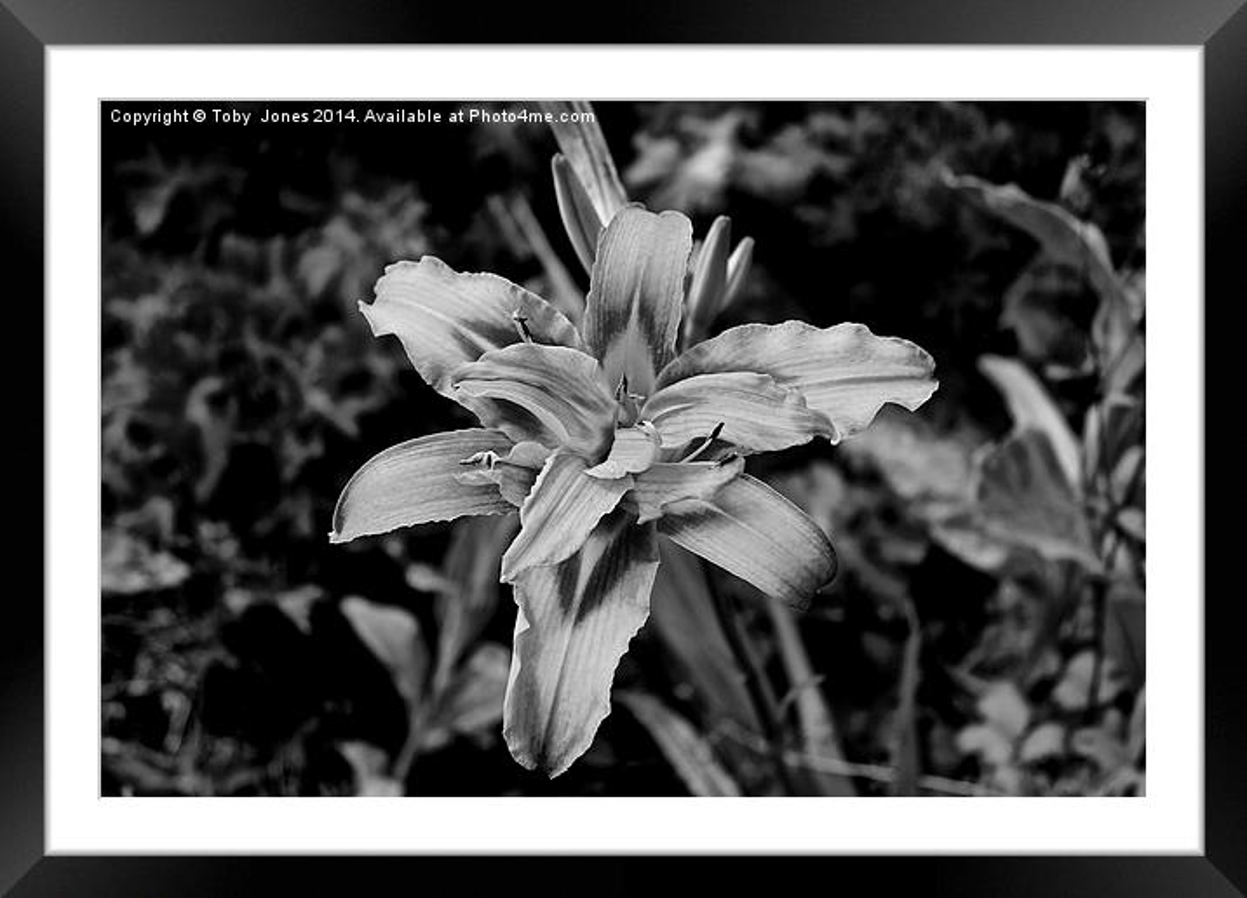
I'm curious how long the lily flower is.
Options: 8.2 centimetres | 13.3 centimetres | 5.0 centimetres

13.3 centimetres

